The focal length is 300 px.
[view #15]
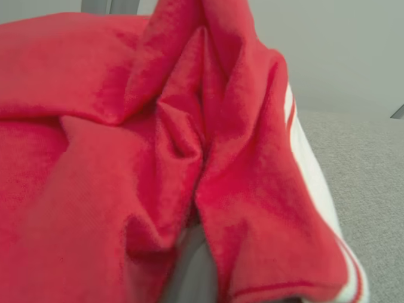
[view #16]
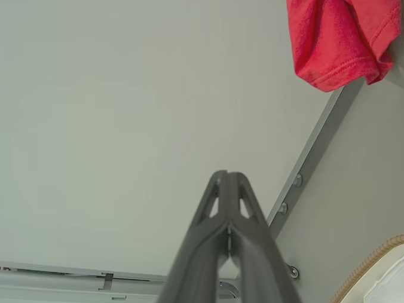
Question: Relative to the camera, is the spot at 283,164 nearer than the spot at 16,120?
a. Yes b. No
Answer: b. No

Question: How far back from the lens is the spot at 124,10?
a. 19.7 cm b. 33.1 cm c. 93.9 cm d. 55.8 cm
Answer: d. 55.8 cm

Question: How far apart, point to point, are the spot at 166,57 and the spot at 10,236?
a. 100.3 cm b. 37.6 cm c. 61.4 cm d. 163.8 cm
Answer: c. 61.4 cm

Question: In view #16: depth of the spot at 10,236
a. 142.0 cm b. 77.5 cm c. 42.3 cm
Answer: b. 77.5 cm

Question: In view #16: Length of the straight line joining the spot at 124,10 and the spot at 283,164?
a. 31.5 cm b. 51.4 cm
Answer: b. 51.4 cm

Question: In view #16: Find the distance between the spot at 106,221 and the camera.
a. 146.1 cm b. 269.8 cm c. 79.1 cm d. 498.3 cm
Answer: c. 79.1 cm

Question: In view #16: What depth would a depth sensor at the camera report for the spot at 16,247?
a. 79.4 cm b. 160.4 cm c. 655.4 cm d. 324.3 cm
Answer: a. 79.4 cm

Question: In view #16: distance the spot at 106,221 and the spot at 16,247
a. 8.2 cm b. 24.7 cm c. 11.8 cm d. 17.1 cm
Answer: b. 24.7 cm

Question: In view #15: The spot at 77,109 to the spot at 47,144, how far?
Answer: 1.5 cm

